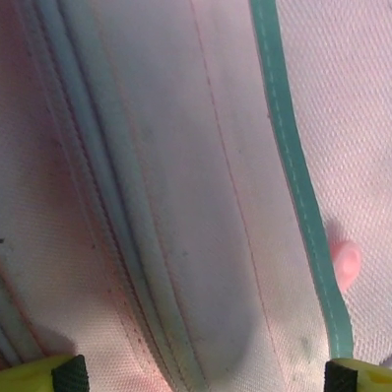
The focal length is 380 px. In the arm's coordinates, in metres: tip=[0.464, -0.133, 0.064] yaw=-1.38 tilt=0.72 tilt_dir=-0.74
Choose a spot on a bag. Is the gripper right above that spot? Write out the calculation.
Bag: at (206, 197)
Spot straight below the gripper: (193, 371)
Gap right in the image ≈ 0.000 m
Gap up in the image ≈ 0.044 m
Image right, in the arm's axes = (cos(yaw), sin(yaw)) = (cos(-1.38), sin(-1.38)) = (0.190, -0.982)
Image up, in the arm's axes = (-sin(yaw), cos(yaw)) = (0.982, 0.190)
Move = gap right × image right + gap up × image up = 0.000 × (0.190, -0.982) + 0.044 × (0.982, 0.190) = (0.043, 0.008) m
Target = tip + move = (0.464, -0.133) + (0.043, 0.008) = (0.507, -0.125) m
Distance to move = √(0.043² + 0.008²) = 0.044 m
Lined up (within 0.02 m)? 0.044 ≥ 0.02, so no
